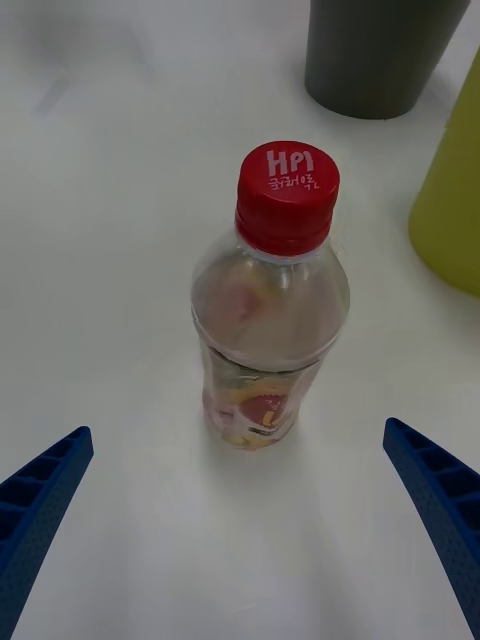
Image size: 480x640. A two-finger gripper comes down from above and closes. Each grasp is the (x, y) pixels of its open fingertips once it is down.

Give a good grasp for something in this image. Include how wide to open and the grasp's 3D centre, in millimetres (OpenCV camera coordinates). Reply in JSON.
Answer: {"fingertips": [[208, 189], [347, 314]], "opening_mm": 73, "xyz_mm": [12, -27, 139]}

